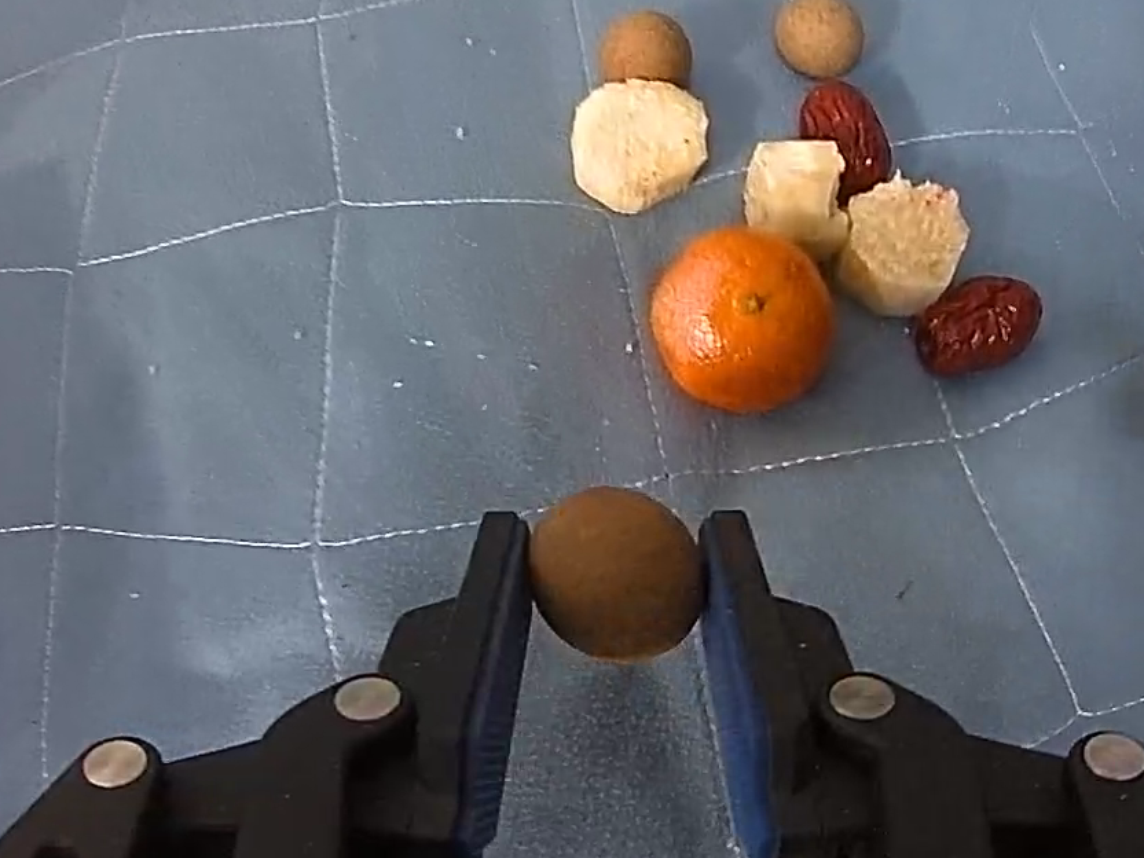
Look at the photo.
1. What's the minimum gripper opening that fits around the brown longan? Use inches.
0.9 inches
2. What depth would a depth sensor at the camera report for the blue quilt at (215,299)? Use inches.
6.8 inches
